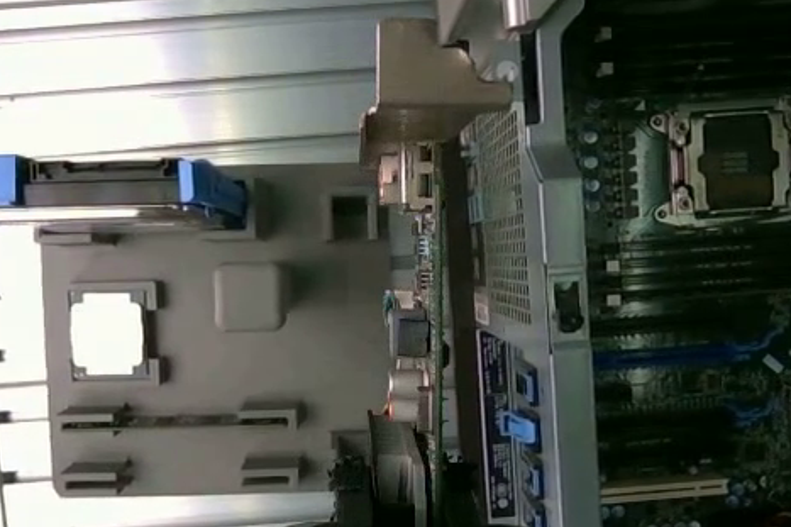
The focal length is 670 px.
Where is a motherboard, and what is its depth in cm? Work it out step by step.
Position in the image: (742, 138)
Endpoints: (736, 12), (759, 508)
Span in the image = √((759 - 736)² + (508 - 12)²) = 497 px
True span ≈ 30.7 cm
Depth = focal length × true span / span in the image = 670 × 30.7 / 497 = 41.4 cm
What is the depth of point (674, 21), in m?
0.398
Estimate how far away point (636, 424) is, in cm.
41.5
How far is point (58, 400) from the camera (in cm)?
42.0
